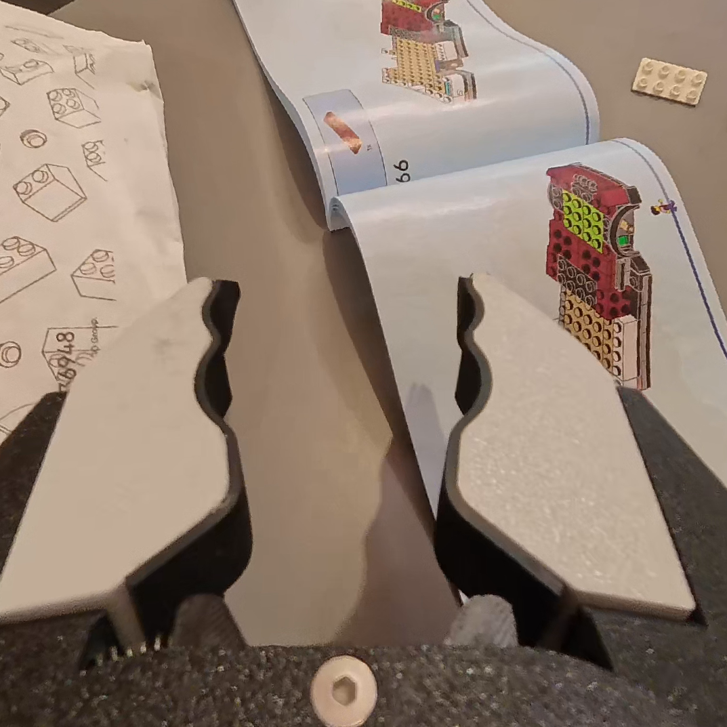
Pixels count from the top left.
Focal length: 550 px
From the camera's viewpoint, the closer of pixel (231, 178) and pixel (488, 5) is pixel (231, 178).
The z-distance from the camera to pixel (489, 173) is 200 mm.
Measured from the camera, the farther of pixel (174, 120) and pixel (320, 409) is pixel (174, 120).
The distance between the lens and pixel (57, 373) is 149 mm.
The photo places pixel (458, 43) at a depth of 256 mm.
